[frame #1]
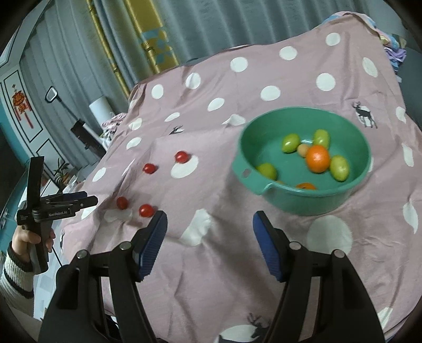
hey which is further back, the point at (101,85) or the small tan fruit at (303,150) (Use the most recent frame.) I think the point at (101,85).
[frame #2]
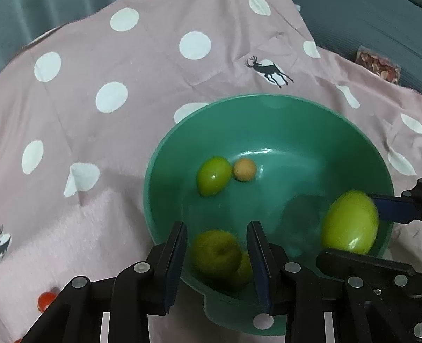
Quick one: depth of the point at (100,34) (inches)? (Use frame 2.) The camera is 14.1 inches from the point at (100,34).
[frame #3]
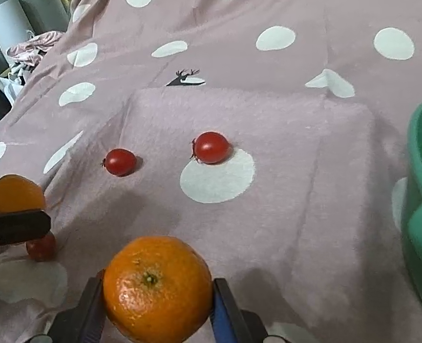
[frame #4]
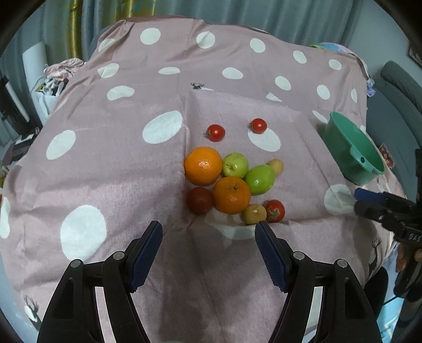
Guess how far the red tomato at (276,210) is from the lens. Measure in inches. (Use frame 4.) Depth: 6.9 inches.
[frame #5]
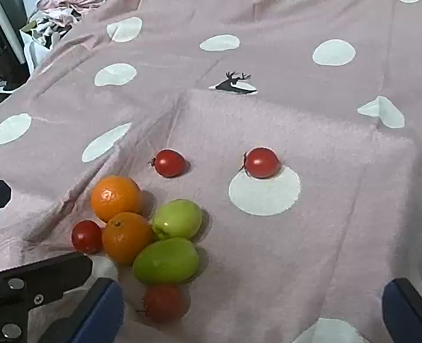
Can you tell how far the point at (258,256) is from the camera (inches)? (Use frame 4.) About 5.4 inches from the camera.
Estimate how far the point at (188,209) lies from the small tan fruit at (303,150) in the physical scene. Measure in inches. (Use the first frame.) It comes to 9.1 inches.
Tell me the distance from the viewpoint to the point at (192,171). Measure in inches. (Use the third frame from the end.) About 11.1 inches from the camera.
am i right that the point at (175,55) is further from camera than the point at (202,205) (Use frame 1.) yes
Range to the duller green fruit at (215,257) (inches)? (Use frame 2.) Close to 5.2 inches.
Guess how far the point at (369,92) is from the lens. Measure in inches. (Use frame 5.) 17.7 inches from the camera.
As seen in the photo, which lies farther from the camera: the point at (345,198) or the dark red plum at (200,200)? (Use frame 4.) The point at (345,198) is further away.
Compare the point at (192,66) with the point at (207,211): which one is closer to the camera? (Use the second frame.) the point at (207,211)
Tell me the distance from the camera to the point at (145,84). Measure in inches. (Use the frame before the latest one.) 13.3 inches.
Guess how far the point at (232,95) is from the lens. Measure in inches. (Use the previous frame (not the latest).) It's roughly 12.1 inches from the lens.
